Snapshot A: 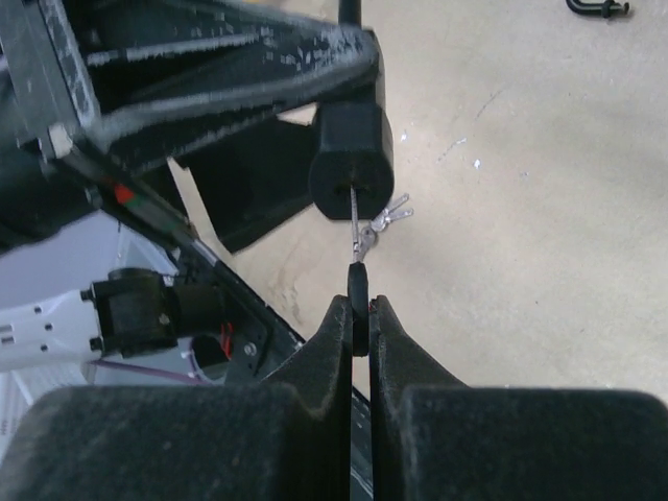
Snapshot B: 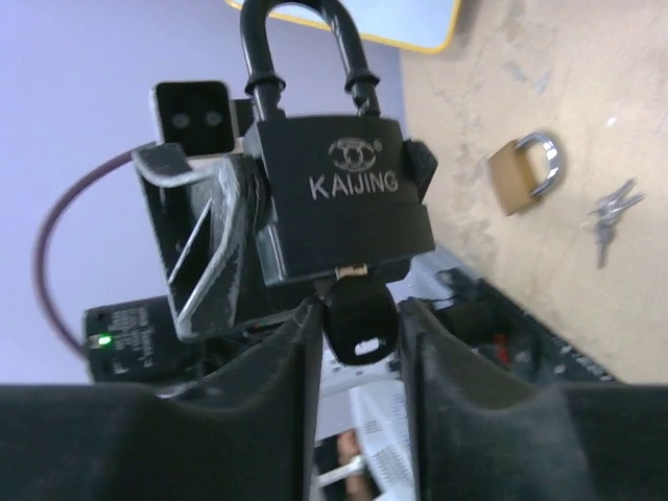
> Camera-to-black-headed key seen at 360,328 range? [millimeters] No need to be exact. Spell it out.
one hundred forty-four millimetres
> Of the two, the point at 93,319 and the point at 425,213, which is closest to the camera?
the point at 425,213
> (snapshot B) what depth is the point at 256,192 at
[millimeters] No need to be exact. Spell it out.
one hundred thirty millimetres
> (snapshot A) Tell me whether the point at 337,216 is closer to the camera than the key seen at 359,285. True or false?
false
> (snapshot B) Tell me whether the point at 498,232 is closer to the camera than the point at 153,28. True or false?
true
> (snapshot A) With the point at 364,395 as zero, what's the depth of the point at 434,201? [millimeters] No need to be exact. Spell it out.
two hundred fifty-six millimetres
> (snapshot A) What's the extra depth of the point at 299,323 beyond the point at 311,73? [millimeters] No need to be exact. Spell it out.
three hundred forty-two millimetres
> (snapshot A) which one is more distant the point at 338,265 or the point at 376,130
the point at 338,265
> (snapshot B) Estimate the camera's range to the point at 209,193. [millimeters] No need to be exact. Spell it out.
one hundred sixty-five millimetres
